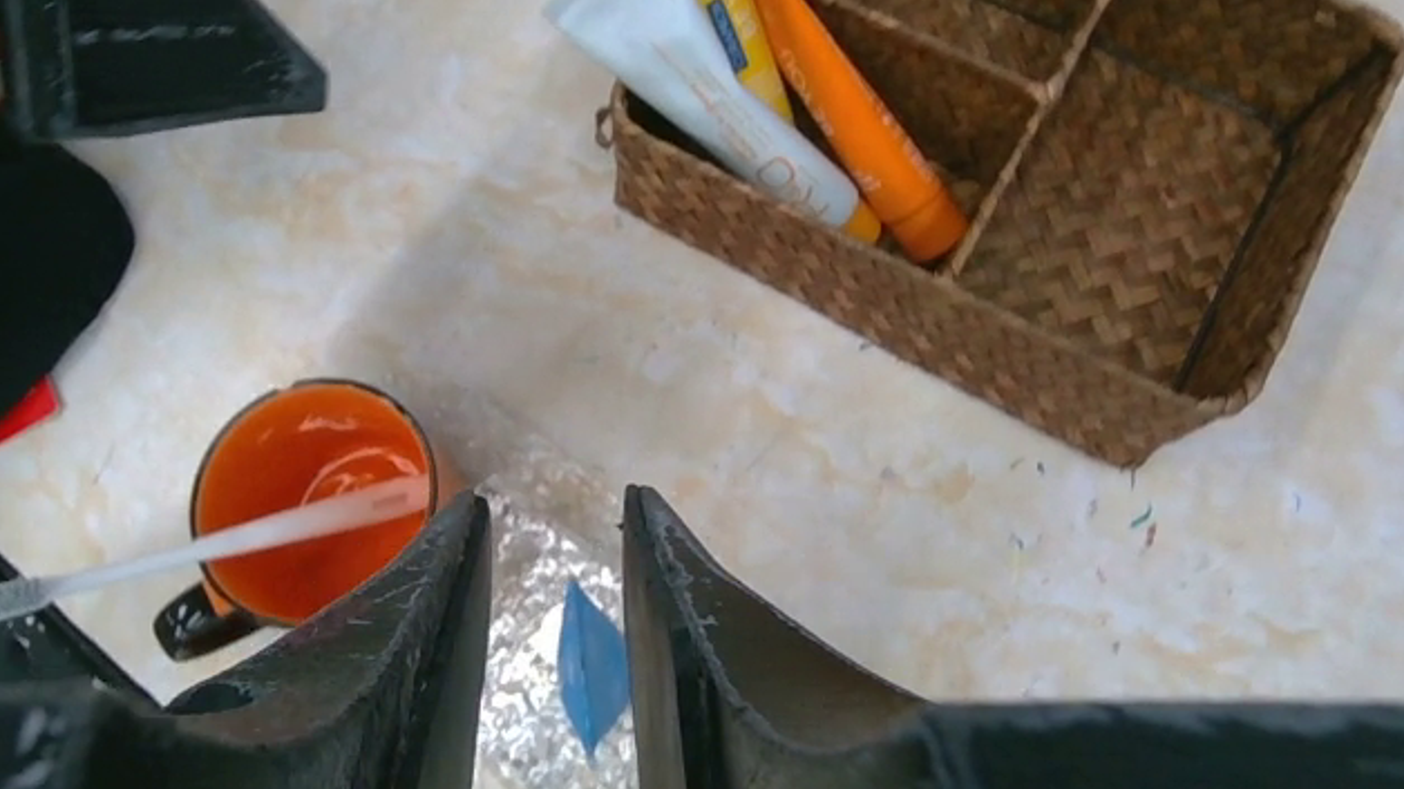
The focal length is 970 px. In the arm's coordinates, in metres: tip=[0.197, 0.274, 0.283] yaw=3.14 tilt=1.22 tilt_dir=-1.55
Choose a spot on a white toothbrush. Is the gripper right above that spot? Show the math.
White toothbrush: at (394, 499)
Spot straight below the gripper: (612, 646)
Error right in the image ≈ -0.084 m
Error up in the image ≈ 0.054 m
Image right, in the arm's axes = (cos(yaw), sin(yaw)) = (cos(3.14), sin(3.14)) = (-1.000, 0.002)
Image up, in the arm's axes = (-sin(yaw), cos(yaw)) = (-0.002, -1.000)
Move = error right × image right + error up × image up = -0.084 × (-1.000, 0.002) + 0.054 × (-0.002, -1.000) = (0.084, -0.054) m
Goal = tip + move = (0.197, 0.274) + (0.084, -0.054) = (0.281, 0.220) m
Distance to move = √(0.084² + (-0.054)²) = 0.100 m
Lined up (within 0.02 m)? 0.100 ≥ 0.02, so no
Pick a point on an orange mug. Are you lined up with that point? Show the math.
Orange mug: at (320, 439)
Spot straight below the gripper: (612, 646)
Error right in the image ≈ -0.113 m
Error up in the image ≈ 0.077 m
Image right, in the arm's axes = (cos(yaw), sin(yaw)) = (cos(3.14), sin(3.14)) = (-1.000, 0.002)
Image up, in the arm's axes = (-sin(yaw), cos(yaw)) = (-0.002, -1.000)
Move = error right × image right + error up × image up = -0.113 × (-1.000, 0.002) + 0.077 × (-0.002, -1.000) = (0.113, -0.077) m
Goal = tip + move = (0.197, 0.274) + (0.113, -0.077) = (0.310, 0.197) m
Distance to move = √(0.113² + (-0.077)²) = 0.137 m
Lined up (within 0.02 m)? 0.137 ≥ 0.02, so no
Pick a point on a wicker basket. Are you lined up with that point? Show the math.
Wicker basket: at (1136, 88)
Spot straight below the gripper: (612, 646)
Error right in the image ≈ 0.253 m
Error up in the image ≈ 0.251 m
Image right, in the arm's axes = (cos(yaw), sin(yaw)) = (cos(3.14), sin(3.14)) = (-1.000, 0.002)
Image up, in the arm's axes = (-sin(yaw), cos(yaw)) = (-0.002, -1.000)
Move = error right × image right + error up × image up = 0.253 × (-1.000, 0.002) + 0.251 × (-0.002, -1.000) = (-0.254, -0.250) m
Goal = tip + move = (0.197, 0.274) + (-0.254, -0.250) = (-0.057, 0.024) m
Distance to move = √((-0.254)² + (-0.250)²) = 0.356 m
Lined up (within 0.02 m)? 0.356 ≥ 0.02, so no
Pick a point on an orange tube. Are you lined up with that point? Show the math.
Orange tube: at (906, 197)
Spot straight below the gripper: (612, 646)
Error right in the image ≈ 0.129 m
Error up in the image ≈ 0.179 m
Image right, in the arm's axes = (cos(yaw), sin(yaw)) = (cos(3.14), sin(3.14)) = (-1.000, 0.002)
Image up, in the arm's axes = (-sin(yaw), cos(yaw)) = (-0.002, -1.000)
Move = error right × image right + error up × image up = 0.129 × (-1.000, 0.002) + 0.179 × (-0.002, -1.000) = (-0.129, -0.179) m
Goal = tip + move = (0.197, 0.274) + (-0.129, -0.179) = (0.068, 0.095) m
Distance to move = √((-0.129)² + (-0.179)²) = 0.221 m
Lined up (within 0.02 m)? 0.221 ≥ 0.02, so no
